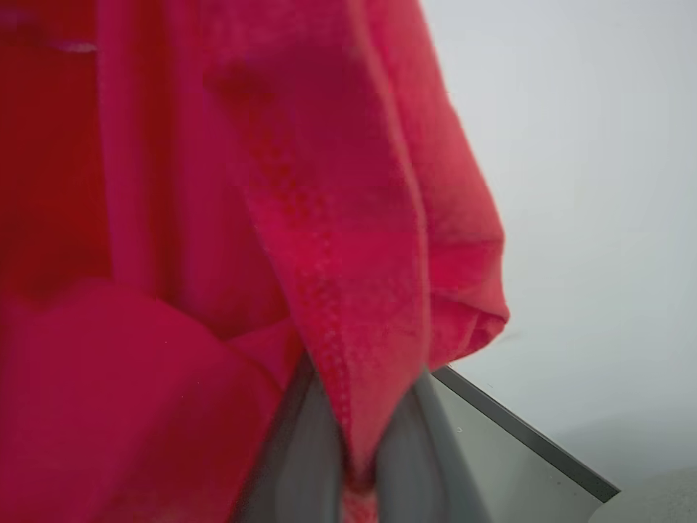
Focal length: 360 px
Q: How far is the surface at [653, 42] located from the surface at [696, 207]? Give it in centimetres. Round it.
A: ~16 cm
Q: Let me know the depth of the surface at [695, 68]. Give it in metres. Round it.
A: The depth is 0.30 m.
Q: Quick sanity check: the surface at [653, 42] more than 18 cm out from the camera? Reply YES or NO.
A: YES
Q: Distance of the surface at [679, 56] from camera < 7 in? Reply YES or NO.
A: NO
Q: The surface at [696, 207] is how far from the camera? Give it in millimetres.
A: Depth: 334 mm.
